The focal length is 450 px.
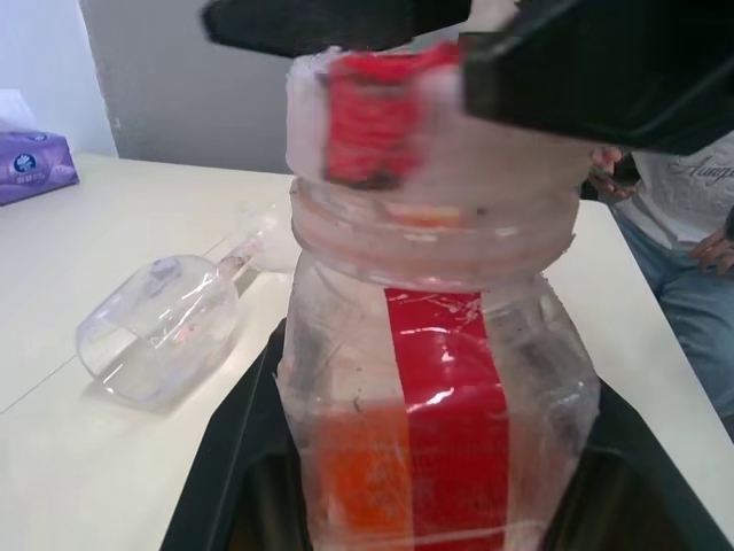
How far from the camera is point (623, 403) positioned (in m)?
0.067

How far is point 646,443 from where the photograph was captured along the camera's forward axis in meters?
0.061

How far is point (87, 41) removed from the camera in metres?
0.719

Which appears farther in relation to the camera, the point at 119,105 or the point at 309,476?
the point at 119,105

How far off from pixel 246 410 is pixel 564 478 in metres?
0.045

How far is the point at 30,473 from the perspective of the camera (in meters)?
0.222

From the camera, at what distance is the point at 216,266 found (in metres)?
0.297

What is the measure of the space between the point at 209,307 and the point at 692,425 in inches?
11.47

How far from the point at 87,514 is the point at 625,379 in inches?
12.10

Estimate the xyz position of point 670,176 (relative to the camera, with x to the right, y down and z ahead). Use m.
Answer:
(0.600, -0.202, 0.889)

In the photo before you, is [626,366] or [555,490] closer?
[555,490]

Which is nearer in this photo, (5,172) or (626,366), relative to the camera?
(626,366)

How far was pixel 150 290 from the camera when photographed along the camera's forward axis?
0.258m

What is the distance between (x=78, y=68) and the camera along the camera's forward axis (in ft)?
2.324

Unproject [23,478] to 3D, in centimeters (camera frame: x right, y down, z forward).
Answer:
(-17.0, 9.9, 22.0)

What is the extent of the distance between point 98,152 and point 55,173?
21.9 centimetres

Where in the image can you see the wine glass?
(161, 326)

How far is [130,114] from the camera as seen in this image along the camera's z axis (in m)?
0.761
